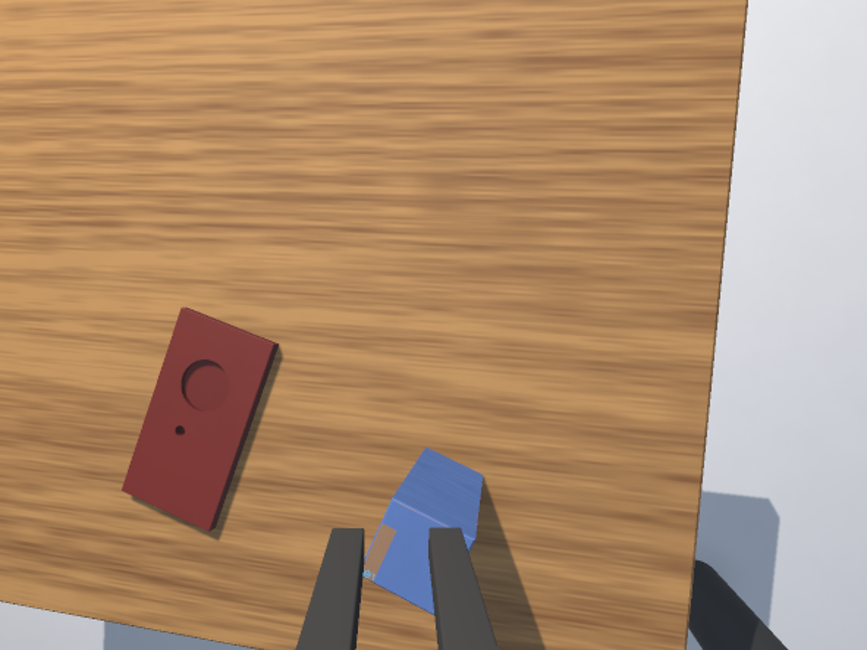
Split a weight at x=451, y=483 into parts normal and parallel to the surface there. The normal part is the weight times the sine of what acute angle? ~0°
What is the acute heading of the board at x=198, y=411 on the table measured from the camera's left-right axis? ~69°
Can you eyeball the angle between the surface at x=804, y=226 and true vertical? ~90°
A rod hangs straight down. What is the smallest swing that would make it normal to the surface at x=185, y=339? ~0°
